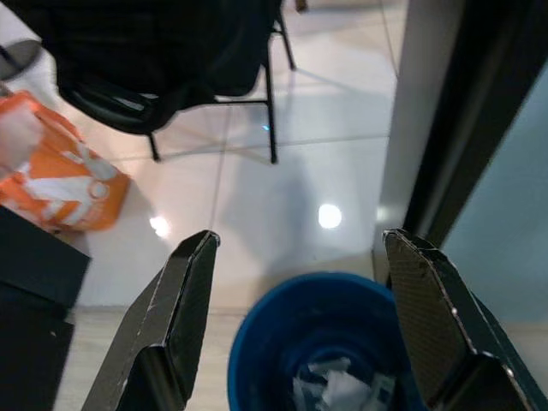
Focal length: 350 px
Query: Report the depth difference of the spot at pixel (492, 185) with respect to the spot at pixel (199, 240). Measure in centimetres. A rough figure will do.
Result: Seen from the camera, the spot at pixel (492, 185) lies further off than the spot at pixel (199, 240) by about 18 centimeters.
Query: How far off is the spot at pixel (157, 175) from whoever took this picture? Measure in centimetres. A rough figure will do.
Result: By my estimate, the spot at pixel (157, 175) is 108 centimeters from the camera.
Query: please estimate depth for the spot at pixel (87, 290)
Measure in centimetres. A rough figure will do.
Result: The distance from the camera to the spot at pixel (87, 290) comes out to 92 centimeters.
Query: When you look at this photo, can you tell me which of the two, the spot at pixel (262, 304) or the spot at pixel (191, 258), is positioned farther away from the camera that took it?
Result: Between the spot at pixel (262, 304) and the spot at pixel (191, 258), the greater distance from the camera belongs to the spot at pixel (262, 304).
